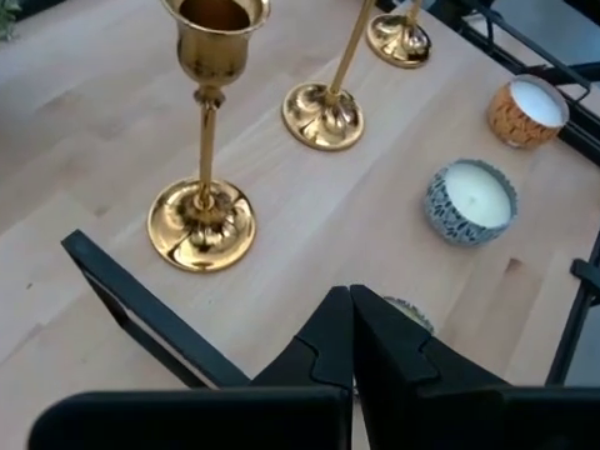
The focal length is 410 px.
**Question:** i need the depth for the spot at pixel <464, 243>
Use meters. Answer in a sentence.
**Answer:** Measured from the camera, the spot at pixel <464, 243> is 0.285 meters away.

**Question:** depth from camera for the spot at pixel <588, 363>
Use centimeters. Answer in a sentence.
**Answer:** The spot at pixel <588, 363> sits 143.3 centimeters from the camera.

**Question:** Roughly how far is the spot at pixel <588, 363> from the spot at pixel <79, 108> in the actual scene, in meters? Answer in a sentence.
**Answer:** The segment joining the spot at pixel <588, 363> and the spot at pixel <79, 108> has a length of 1.742 meters.

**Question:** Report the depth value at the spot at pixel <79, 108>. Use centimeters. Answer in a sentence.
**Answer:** Measured from the camera, the spot at pixel <79, 108> is 45.0 centimeters away.

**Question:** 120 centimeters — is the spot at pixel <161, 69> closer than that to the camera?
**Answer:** yes

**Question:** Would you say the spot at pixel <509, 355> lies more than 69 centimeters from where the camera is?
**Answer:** no

